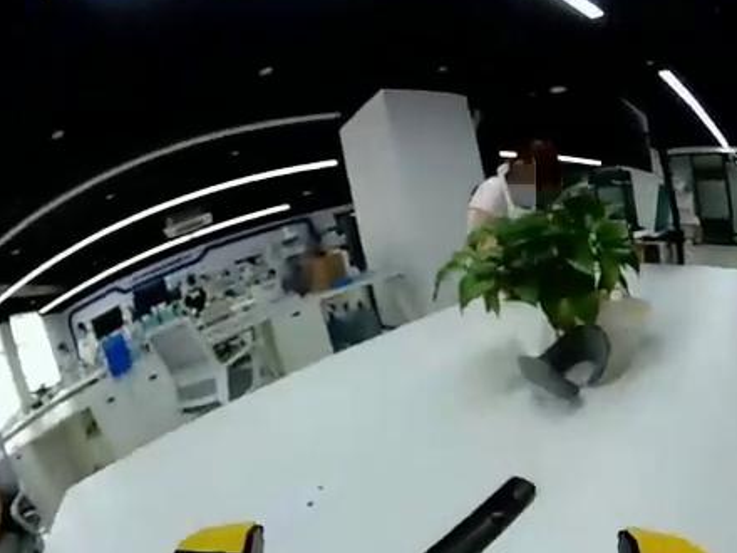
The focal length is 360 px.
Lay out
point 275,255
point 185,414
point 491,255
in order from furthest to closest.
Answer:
point 275,255 > point 185,414 > point 491,255

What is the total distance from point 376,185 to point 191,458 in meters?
3.166

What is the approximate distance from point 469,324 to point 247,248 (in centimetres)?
499.4

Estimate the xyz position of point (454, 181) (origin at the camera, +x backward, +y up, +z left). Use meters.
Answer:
(-3.299, 0.941, -0.789)

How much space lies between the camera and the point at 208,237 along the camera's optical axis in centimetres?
531.5

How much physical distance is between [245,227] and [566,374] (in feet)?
18.632

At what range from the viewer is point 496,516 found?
0.277 metres

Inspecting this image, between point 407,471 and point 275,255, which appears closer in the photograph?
point 407,471

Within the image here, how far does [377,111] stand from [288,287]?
1865 millimetres

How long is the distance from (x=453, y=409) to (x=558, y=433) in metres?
0.191

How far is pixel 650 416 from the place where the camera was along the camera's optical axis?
0.336 meters

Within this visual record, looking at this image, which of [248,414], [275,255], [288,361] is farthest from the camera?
[275,255]

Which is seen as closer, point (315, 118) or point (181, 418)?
point (181, 418)

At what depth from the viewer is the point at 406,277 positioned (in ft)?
11.092

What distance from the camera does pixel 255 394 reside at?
90.3 centimetres

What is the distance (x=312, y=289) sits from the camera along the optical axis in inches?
128.29

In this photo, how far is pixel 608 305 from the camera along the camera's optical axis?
1.610 feet

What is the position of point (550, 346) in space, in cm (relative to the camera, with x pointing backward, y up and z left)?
(-55.2, -11.5, -31.7)

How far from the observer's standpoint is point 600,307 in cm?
49.4

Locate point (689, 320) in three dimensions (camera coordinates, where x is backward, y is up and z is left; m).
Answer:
(-0.560, -0.059, -0.721)

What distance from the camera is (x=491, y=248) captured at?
23.96 inches

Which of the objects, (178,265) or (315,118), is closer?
(315,118)

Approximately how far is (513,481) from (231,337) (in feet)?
8.722
